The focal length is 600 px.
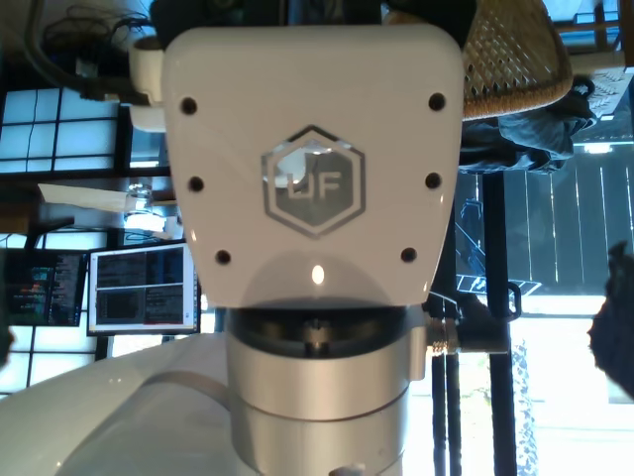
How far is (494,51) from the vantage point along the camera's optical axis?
45.49 inches

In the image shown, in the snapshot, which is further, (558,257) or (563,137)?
(558,257)

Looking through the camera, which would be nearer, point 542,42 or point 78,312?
point 542,42

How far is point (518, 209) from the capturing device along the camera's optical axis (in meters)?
2.615

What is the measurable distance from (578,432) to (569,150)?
44.36 inches

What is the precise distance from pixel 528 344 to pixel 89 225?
1664mm

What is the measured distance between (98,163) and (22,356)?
0.945 m

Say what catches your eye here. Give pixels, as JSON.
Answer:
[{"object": "white plate", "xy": [315, 149]}]

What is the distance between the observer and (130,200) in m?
1.739

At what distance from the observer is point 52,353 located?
99.76 inches

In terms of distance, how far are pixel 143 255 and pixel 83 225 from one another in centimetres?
27.0

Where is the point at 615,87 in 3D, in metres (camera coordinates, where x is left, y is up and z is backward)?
(-0.763, 0.390, -1.543)

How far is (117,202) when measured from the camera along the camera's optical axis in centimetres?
177.2

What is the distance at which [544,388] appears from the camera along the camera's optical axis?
2257 mm

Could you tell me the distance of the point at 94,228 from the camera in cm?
210.9

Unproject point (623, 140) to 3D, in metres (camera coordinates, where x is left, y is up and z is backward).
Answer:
(-1.274, 0.418, -2.510)

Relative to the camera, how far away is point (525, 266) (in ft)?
8.468

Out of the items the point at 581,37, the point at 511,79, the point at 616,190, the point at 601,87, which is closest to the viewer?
the point at 511,79
